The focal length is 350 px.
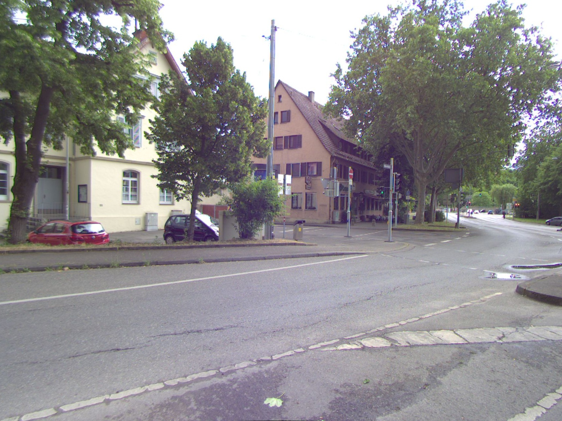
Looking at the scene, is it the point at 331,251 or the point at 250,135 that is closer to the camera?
the point at 331,251

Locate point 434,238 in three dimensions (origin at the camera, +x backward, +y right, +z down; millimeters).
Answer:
(-19187, 8518, 1468)

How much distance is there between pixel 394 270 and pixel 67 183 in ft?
71.0

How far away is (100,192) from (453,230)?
80.7 feet

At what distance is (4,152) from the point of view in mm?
19896

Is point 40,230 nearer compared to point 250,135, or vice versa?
point 250,135

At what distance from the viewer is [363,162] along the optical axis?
41.5 metres

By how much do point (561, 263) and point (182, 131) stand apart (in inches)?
498

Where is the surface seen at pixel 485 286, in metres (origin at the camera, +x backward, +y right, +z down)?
(-7.00, 4.15, 1.48)

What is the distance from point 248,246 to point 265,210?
75.9 inches

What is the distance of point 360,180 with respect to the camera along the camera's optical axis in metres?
41.7

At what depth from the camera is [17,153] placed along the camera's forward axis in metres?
11.2

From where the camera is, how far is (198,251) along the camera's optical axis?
998 cm

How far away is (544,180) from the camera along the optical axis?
64.1 m

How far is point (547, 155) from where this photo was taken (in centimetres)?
6331

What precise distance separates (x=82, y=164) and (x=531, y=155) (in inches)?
3417

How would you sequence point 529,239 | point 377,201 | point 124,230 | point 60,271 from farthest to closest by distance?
point 377,201
point 124,230
point 529,239
point 60,271

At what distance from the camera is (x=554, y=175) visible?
61982 mm

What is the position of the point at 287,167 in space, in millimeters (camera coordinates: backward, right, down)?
(-35961, 683, -4332)

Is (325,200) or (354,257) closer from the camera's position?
(354,257)

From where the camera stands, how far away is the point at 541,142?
7306 cm

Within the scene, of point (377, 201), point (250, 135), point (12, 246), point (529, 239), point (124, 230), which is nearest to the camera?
point (12, 246)

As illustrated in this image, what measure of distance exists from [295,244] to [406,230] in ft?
50.1
